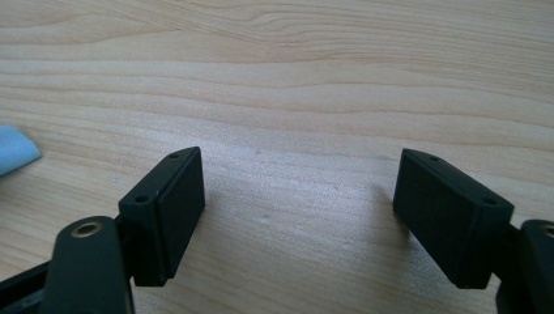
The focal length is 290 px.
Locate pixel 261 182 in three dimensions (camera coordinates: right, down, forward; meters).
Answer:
(-0.005, 0.010, 0.108)

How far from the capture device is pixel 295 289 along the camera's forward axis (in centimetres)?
9.0

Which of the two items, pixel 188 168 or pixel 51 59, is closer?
pixel 188 168

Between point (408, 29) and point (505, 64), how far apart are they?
4.9 cm

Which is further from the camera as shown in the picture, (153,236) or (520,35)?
(520,35)

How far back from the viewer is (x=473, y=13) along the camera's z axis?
0.512ft

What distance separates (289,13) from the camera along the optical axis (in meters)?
0.15

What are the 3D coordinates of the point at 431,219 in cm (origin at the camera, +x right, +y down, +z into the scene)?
(4.0, 1.6, 7.3)

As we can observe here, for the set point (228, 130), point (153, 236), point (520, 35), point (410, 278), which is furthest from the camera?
point (520, 35)

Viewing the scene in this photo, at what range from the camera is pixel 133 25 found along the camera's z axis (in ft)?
0.49

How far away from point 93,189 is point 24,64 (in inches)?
3.26

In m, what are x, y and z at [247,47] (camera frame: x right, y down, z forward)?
(-0.014, -0.054, 0.142)

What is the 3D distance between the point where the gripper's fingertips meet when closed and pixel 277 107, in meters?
0.03

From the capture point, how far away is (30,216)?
0.10 metres

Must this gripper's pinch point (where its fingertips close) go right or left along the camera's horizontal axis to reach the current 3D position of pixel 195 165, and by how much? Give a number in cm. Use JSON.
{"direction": "left", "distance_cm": 3.3}

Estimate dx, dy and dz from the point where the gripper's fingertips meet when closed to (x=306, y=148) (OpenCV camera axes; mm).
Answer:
(3, -10, 2)

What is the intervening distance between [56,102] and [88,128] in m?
0.02

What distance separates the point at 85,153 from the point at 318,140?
94 millimetres

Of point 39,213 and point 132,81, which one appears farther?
point 132,81

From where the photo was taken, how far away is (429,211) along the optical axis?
0.242 ft

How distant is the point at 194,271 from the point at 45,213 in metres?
0.06

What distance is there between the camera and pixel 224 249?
9.6 centimetres

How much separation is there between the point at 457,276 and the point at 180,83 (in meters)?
0.12

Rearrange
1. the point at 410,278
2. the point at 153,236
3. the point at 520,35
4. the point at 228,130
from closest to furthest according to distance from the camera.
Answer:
the point at 153,236
the point at 410,278
the point at 228,130
the point at 520,35

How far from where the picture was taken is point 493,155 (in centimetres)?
11.4

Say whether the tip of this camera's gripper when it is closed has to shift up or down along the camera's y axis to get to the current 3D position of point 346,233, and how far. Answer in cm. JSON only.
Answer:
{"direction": "down", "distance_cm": 2.0}

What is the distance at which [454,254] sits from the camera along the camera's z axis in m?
0.07
